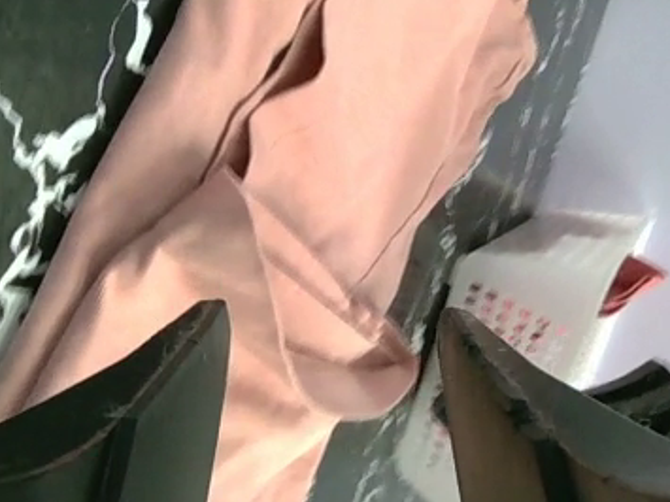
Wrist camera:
Input: Between the spot at (102, 142) and the shirt seen at (340, 102), what's the distance, in centimetres?
Output: about 9.7 centimeters
Input: How far apart, point to point, are the basket seen at (546, 282) and the spot at (240, 61), in centimetres?
Output: about 33.0 centimeters
Input: From the spot at (129, 148), how far is the spot at (357, 333), in centimetres?
Output: about 15.1 centimeters
Input: How far is the spot at (170, 244) located from the spot at (248, 321), in centimetres?
Output: about 5.5 centimeters
Input: Compared with the shirt seen at (340, 102), is the basket seen at (546, 282) closer to the camera? (yes/no)
Output: no
Input: How far from the camera would you say the spot at (357, 333) is, in centimetres?
Output: about 31.7 centimeters
